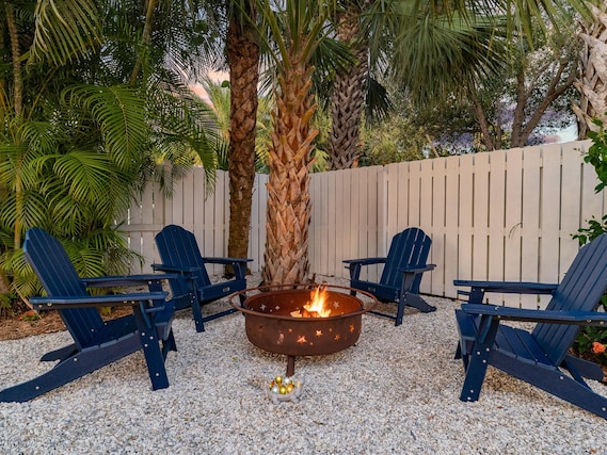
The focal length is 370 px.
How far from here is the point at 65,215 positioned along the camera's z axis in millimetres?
3273

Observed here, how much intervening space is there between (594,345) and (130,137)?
12.0 ft

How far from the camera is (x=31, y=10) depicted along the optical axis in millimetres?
3266

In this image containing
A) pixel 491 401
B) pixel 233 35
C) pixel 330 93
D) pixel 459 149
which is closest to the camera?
pixel 491 401

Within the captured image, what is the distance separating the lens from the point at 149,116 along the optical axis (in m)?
3.63

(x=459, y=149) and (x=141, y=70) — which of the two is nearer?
(x=141, y=70)

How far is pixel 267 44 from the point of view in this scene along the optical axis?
3.72 metres

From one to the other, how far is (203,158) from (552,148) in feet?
11.6

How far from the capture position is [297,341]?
2.32 metres

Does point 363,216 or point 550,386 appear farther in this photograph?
point 363,216

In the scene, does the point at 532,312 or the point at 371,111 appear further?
the point at 371,111

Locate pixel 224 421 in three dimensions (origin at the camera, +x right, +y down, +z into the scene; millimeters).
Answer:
(-389, 958, 1842)

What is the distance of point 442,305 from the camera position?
4.20 metres

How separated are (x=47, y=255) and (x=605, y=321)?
3.03 metres

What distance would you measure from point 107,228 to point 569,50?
35.1ft

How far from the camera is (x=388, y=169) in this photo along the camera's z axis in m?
5.13

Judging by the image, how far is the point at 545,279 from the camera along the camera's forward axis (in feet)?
11.7

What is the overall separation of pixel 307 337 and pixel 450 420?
0.90m

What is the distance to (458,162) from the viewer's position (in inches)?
169

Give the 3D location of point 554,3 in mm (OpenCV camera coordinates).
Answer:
(1998, -1784, 2921)

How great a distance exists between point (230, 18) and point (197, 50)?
0.70 m

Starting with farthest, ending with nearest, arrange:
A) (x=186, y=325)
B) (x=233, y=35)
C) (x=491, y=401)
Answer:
(x=233, y=35) > (x=186, y=325) > (x=491, y=401)

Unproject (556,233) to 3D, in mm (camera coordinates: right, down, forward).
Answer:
(2403, 61, 3484)
